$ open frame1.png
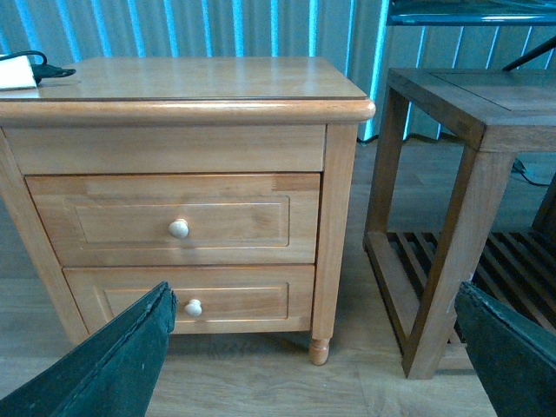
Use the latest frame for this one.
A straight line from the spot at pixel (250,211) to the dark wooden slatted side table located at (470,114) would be 298 mm long.
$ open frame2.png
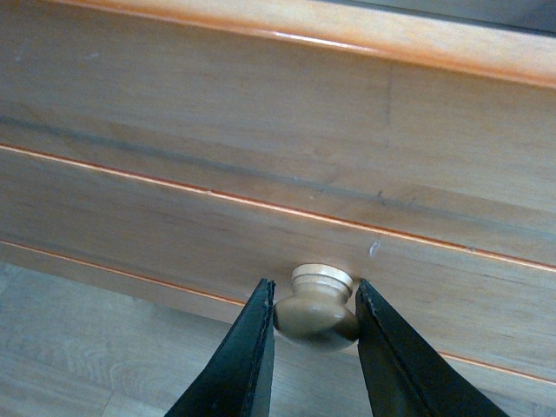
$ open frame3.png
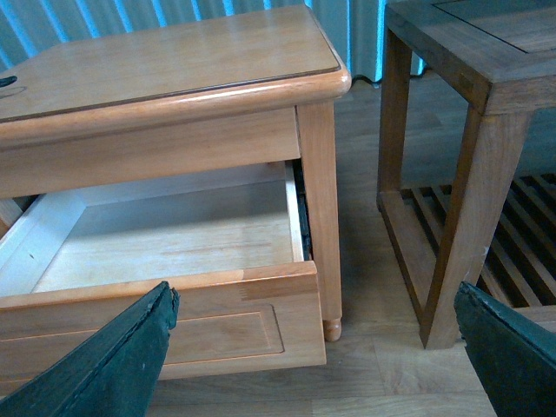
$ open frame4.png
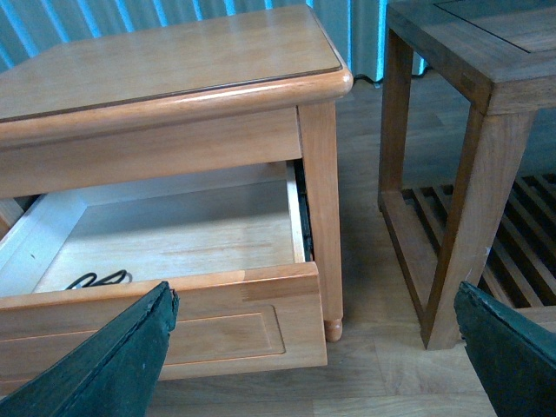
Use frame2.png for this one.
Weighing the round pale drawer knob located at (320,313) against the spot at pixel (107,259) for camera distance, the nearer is the round pale drawer knob located at (320,313).
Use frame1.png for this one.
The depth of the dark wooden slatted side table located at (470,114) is 420 mm.
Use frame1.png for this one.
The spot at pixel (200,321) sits 567 mm from the camera.
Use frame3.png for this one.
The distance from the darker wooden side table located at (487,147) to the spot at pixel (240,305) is 286 mm.
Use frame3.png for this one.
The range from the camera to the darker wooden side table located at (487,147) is 346 mm.
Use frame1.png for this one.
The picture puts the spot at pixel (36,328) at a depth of 727 mm.
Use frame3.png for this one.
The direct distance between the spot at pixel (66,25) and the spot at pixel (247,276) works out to 1630 mm.
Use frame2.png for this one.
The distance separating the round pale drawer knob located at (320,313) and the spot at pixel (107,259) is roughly 85 mm.
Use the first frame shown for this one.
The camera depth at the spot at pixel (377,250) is 856 mm.
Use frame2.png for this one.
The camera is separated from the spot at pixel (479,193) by 65 mm.
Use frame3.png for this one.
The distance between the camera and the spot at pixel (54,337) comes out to 300 mm.
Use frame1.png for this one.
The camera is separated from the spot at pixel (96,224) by 463 mm.
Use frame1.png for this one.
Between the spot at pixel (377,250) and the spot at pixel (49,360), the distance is 739 mm.
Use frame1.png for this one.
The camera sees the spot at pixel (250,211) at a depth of 459 mm.
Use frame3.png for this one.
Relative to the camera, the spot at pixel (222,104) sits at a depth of 324 mm.
